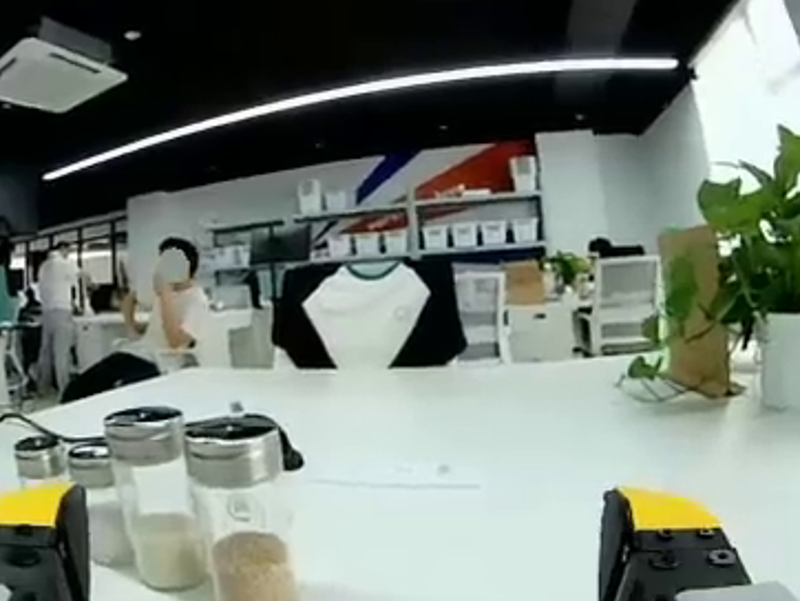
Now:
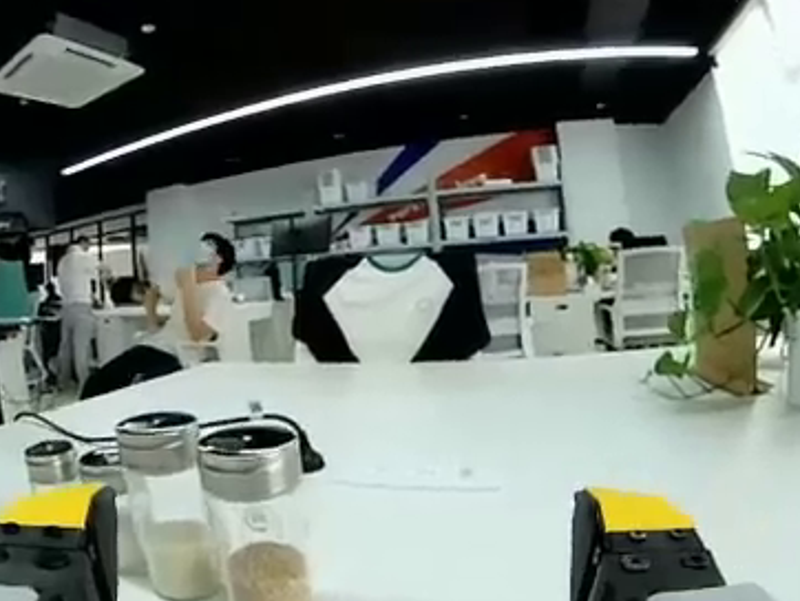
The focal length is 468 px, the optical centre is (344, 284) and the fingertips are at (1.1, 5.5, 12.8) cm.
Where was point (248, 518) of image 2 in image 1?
[231, 507]
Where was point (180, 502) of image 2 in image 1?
[165, 494]
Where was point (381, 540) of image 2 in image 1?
[360, 534]
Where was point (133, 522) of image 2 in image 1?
[122, 514]
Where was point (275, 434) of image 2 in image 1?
[258, 428]
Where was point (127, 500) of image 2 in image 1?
[114, 492]
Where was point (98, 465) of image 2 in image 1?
[85, 458]
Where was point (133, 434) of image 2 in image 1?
[121, 426]
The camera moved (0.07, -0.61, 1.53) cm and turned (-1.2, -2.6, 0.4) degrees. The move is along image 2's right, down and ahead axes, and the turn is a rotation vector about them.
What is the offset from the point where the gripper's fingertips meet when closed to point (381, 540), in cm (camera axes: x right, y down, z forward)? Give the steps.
In image 1: (360, 534)
Lens distortion: too large to triangulate
Depth by eye ≈ 32.5 cm
Right of the camera ≈ 2.9 cm
Down from the camera ≈ 19.9 cm
Offset = (right, down, depth) - fingertips = (2.9, 19.9, 32.5) - (1.1, 5.5, 12.8) = (1.8, 14.4, 19.7) cm
Between the fingers? no
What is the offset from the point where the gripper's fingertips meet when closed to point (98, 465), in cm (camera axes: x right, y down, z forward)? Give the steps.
In image 1: (85, 458)
Lens distortion: significant, but it mostly cancels in the depth
Corrected for the turn = (85, 458) rotated by (1.2, 2.6, -0.4) degrees = (115, 445)
Parallax in y = 445 - 465 = -20 px
Pixels from centre = 445 - 284 = 161 px
Depth = (focal length * move down - pixels from centre * move ahead) / parallax = (468 * (-0.61) - 161 * 1.53) / (-20) = (-285.48 - 246.33) / (-20) = -531.81 / (-20) = 26.6 cm
Right of the camera ≈ -16.5 cm
Down from the camera ≈ 12.1 cm
Offset = (right, down, depth) - fingertips = (-16.5, 12.1, 26.6) - (1.1, 5.5, 12.8) = (-17.6, 6.6, 13.8) cm
Between the fingers? no
